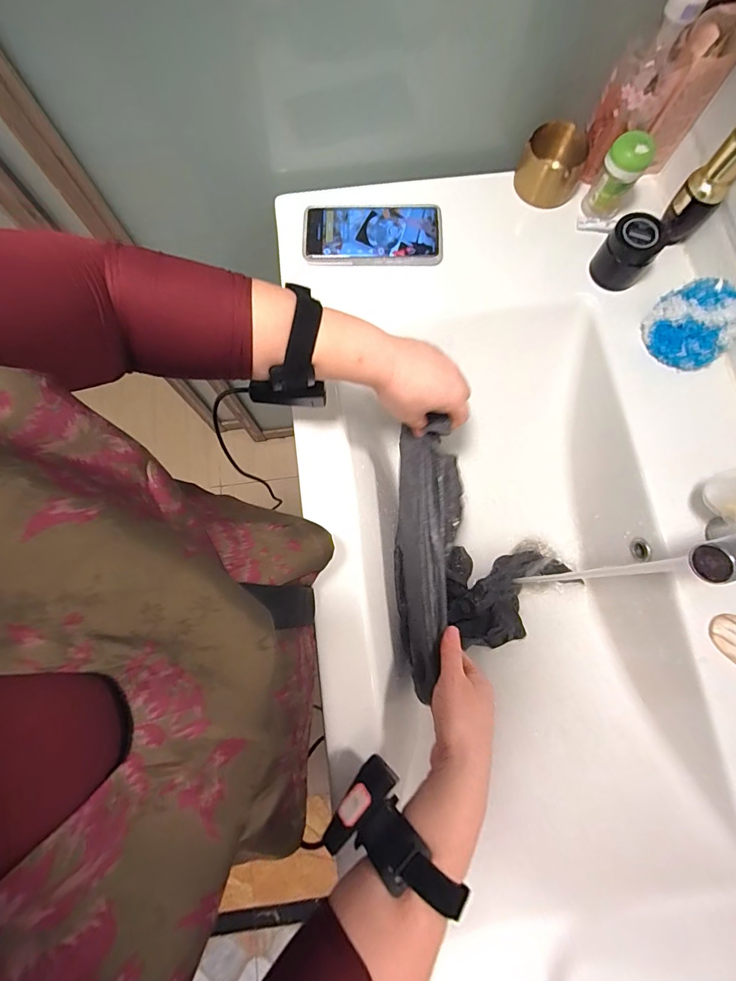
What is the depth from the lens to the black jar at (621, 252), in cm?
49.1
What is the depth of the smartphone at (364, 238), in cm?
50.6
